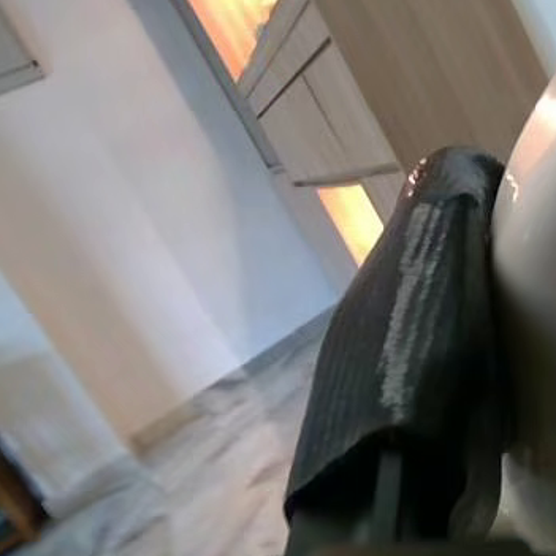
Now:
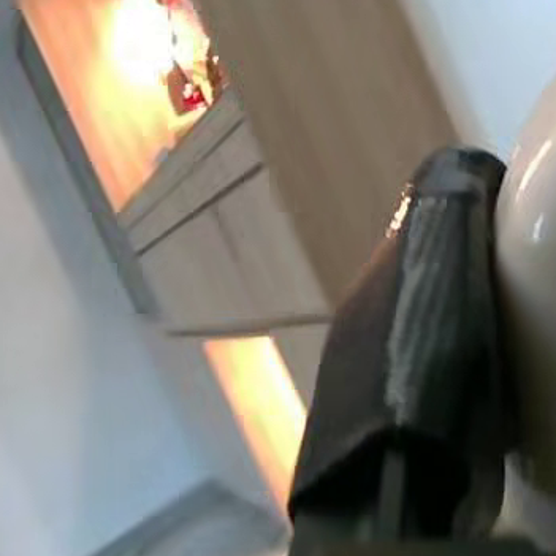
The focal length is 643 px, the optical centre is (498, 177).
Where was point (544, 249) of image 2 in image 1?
moved
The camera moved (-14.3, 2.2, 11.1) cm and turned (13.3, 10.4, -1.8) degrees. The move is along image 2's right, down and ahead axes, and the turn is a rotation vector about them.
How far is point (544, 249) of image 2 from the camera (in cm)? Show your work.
In image 1: it moved, so can't triangulate
Estimated depth ≈ 6.5 cm
